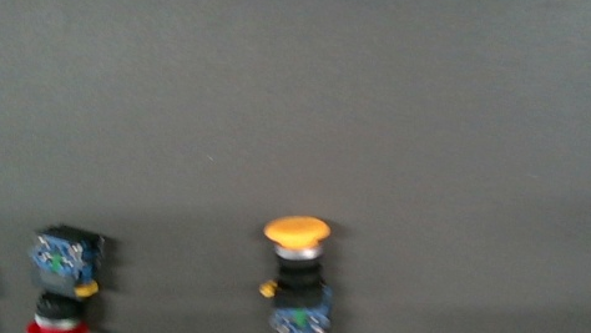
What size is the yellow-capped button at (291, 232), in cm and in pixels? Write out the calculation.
Real span: about 4.1 cm
Edges: (264, 232), (329, 232)
Apparent span = 329 - 264 = 65 px
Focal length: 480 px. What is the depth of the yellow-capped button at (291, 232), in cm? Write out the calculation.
Depth = focal length * real span / apparent span = 480 * 4.1 / 65 = 30.3 cm
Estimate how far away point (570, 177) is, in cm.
29.7
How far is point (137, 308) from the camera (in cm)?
35.2
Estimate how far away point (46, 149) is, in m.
0.33
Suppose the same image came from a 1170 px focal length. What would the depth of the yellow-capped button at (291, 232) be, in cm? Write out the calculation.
Depth = focal length * real span / apparent span = 1170 * 4.1 / 65 = 73.8 cm
